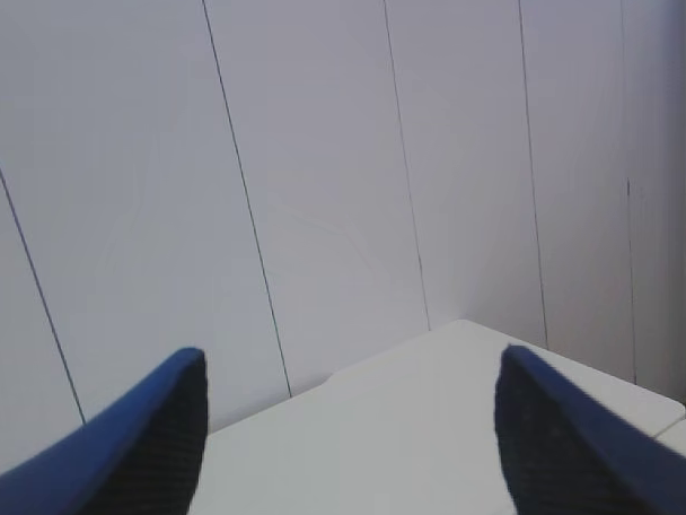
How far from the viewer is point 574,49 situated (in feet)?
4.915

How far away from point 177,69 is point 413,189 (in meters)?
0.603

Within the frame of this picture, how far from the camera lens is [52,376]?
3.423ft

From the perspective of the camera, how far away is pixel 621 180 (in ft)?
5.623

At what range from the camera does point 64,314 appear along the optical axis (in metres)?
1.029

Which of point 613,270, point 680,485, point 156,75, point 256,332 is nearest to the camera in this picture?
point 680,485

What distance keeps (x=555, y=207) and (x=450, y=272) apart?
40.3 centimetres

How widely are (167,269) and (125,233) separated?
0.107 metres

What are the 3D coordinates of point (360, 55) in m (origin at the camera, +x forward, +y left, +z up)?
(1.195, -0.038, 0.438)

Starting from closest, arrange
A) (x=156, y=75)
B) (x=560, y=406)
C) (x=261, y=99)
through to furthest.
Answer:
(x=560, y=406) < (x=156, y=75) < (x=261, y=99)

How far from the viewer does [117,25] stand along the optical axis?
0.962m

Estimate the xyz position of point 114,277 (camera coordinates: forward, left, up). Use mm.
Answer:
(1054, 432, -37)

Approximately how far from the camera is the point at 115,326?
1.077m

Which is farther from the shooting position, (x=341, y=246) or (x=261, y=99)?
(x=341, y=246)

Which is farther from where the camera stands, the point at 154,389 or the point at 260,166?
the point at 260,166

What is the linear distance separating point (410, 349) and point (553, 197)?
61.9cm

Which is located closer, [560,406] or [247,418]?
[560,406]

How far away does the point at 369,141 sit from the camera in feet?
4.112

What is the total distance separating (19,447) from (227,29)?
2.854 feet

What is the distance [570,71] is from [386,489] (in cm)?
118.8

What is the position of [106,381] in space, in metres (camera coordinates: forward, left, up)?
(1.094, 0.460, -0.240)

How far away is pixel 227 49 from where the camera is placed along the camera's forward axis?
3.470 ft

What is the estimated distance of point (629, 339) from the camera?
75.30 inches
